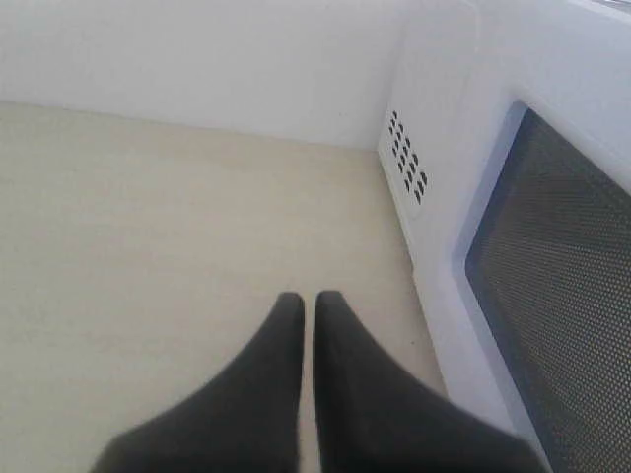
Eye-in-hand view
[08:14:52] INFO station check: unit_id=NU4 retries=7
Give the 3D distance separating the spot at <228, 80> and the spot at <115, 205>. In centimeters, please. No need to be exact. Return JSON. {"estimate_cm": 23}
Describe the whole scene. A bare, pale beige surface fills most of the view, with a plain white panel or wall along the back. On the right is a white side panel with a cluster of small dark holes and a dark mesh section. Two dark, blurry gripper fingers point into the view from the bottom.
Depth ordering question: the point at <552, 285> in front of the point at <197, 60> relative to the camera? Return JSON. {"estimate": true}
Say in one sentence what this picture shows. The picture shows a gripper's two dark fingers over an empty beige surface enclosed by white panels, one of which has a dark mesh section.
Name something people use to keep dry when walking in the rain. An umbrella
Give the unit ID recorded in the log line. The unit ID in the log line is NU4.
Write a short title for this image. Gripper Over an Empty Surface
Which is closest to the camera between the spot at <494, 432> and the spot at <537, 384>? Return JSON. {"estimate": "spot at <494, 432>"}
